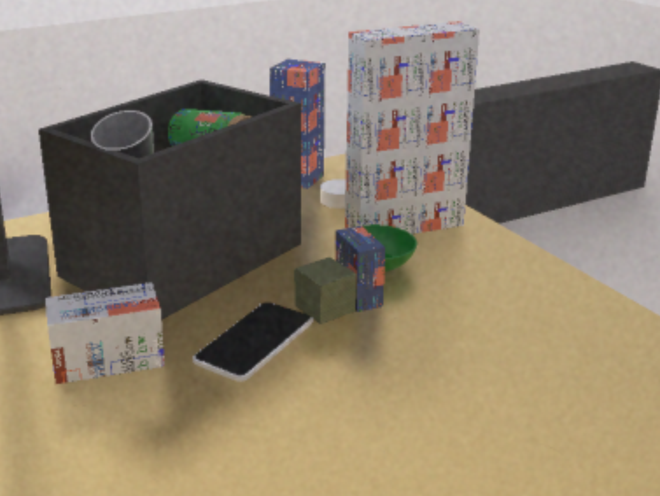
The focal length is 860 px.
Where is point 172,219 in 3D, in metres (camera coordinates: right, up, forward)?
(-0.196, 0.035, 1.057)

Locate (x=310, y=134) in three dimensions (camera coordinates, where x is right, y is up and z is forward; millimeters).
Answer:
(-33, 193, 1447)

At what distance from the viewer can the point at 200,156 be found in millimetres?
1064

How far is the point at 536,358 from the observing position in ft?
3.42

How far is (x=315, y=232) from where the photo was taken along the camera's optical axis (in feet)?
4.37

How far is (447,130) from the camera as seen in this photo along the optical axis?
50.20 inches

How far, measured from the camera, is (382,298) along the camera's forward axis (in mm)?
1131

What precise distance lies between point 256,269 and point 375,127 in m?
0.26

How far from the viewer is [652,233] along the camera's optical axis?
2.75 meters

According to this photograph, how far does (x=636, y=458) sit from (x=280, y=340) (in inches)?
15.80

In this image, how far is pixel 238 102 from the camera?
1.25 metres

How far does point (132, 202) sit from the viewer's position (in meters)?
1.02

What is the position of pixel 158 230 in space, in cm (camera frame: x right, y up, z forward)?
(-21.1, 2.1, 104.3)

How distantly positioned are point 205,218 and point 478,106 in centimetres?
160.4

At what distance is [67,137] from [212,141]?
186mm

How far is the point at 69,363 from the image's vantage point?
0.96 m
